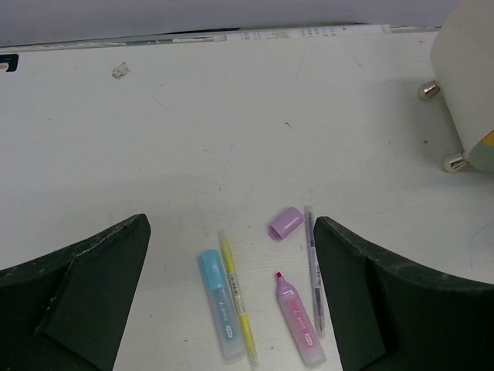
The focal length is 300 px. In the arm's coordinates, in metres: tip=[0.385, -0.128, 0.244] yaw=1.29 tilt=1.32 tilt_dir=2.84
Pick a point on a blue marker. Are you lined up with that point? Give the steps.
Blue marker: pixel (217, 304)
Spot straight below the gripper: (220, 282)
Error right in the image ≈ -0.004 m
Error up in the image ≈ -0.023 m
Image right, in the arm's axes = (cos(yaw), sin(yaw)) = (cos(1.29), sin(1.29)) = (0.277, 0.961)
Image up, in the arm's axes = (-sin(yaw), cos(yaw)) = (-0.961, 0.277)
Move = error right × image right + error up × image up = -0.004 × (0.277, 0.961) + (-0.023) × (-0.961, 0.277) = (0.021, -0.010) m
Goal = tip + move = (0.385, -0.128) + (0.021, -0.010) = (0.406, -0.138) m
Length of the move = √(0.021² + (-0.010)²) = 0.023 m
Lined up (within 0.02 m)? 0.023 ≥ 0.02, so no
